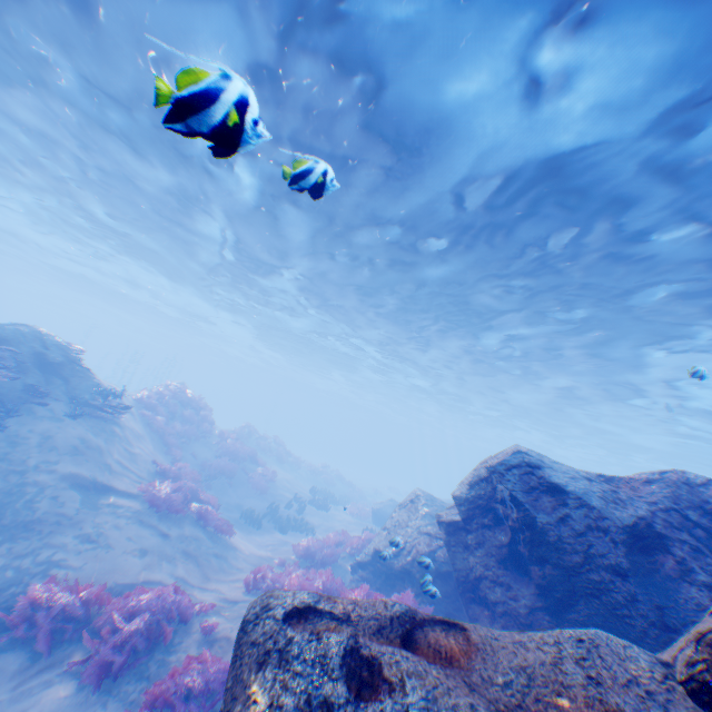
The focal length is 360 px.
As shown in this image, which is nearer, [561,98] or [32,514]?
[561,98]

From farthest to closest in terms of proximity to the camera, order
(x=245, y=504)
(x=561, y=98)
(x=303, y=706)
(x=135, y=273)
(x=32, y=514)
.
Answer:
1. (x=135, y=273)
2. (x=245, y=504)
3. (x=32, y=514)
4. (x=561, y=98)
5. (x=303, y=706)

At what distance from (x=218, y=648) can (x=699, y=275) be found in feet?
54.3

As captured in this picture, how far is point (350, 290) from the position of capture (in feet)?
69.8

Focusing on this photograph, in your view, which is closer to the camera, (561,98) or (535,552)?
(535,552)

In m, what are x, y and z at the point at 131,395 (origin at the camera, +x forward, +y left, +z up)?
(17.98, 11.32, -2.00)

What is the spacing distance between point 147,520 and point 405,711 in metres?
10.4

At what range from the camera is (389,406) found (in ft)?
219

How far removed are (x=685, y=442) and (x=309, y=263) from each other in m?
33.9

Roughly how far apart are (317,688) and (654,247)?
13.9 meters

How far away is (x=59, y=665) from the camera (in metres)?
5.97

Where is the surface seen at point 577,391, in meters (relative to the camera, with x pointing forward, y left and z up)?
(25.77, -16.06, -2.54)

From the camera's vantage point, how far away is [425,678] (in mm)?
2619

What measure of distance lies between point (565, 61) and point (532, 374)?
21330mm

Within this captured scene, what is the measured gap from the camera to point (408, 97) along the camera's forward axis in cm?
884

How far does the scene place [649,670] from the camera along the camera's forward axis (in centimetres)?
252

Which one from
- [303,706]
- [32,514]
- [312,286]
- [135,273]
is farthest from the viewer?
[135,273]

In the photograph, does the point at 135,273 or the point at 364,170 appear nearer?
the point at 364,170

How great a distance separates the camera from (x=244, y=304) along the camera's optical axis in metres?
31.2

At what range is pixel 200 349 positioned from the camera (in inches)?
2913

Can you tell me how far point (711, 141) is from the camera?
7.71m

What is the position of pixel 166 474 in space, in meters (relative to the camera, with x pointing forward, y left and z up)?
(13.95, 7.43, -4.64)

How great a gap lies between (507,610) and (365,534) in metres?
10.5
